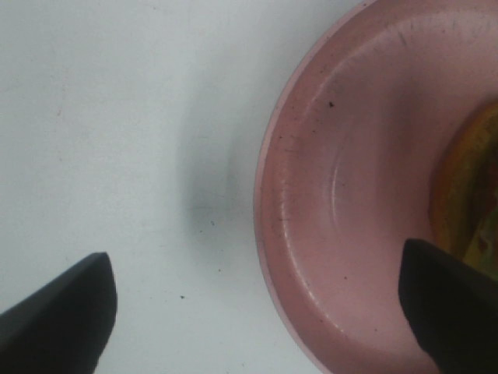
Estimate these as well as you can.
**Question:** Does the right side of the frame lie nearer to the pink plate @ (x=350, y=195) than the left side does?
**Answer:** yes

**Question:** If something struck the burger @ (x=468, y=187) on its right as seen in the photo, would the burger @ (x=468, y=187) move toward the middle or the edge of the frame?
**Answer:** the middle

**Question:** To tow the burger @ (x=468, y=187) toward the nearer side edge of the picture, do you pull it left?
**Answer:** no

